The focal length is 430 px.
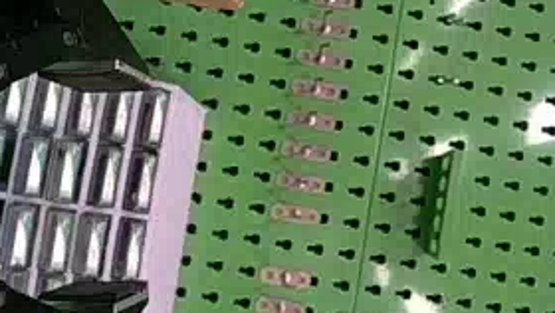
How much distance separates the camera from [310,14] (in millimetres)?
691

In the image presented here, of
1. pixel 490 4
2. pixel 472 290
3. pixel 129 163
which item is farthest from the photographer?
pixel 490 4

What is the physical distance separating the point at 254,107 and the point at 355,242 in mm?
262

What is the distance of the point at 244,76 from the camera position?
2.314 feet

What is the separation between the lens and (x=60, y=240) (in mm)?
523

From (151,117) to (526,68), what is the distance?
0.58 m

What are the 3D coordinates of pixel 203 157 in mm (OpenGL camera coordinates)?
(-112, -3, -680)

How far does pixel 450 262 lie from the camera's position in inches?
24.96

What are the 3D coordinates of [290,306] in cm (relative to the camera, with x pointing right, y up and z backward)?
(2.0, -23.0, -64.6)

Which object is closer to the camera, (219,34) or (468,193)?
(468,193)

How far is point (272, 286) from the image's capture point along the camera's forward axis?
2.139 ft

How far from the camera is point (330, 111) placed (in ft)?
2.21

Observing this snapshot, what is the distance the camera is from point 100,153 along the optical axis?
542 mm

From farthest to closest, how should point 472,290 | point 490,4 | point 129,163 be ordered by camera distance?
1. point 490,4
2. point 472,290
3. point 129,163

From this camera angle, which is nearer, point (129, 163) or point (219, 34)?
point (129, 163)

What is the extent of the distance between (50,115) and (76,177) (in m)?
0.08

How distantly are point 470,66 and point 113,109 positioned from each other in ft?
1.72

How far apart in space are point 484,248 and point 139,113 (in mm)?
534

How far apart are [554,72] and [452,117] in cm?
19.3

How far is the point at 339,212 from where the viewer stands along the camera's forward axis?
655 millimetres

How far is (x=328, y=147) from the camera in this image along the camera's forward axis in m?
0.67

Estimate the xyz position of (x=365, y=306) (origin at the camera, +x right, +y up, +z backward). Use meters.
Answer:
(0.136, -0.232, -0.639)
